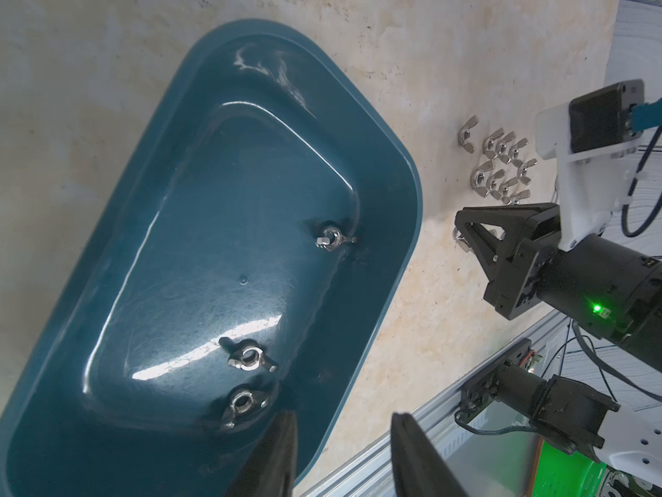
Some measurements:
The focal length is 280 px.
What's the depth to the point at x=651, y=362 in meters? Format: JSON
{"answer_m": 0.154}
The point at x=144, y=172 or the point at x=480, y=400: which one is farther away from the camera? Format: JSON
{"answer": "point at x=480, y=400"}
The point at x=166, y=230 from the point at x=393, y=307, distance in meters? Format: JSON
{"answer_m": 0.224}
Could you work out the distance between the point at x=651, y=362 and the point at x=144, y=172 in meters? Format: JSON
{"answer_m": 0.275}
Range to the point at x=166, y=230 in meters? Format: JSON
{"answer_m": 0.173}
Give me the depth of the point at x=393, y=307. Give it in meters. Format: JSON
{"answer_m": 0.300}
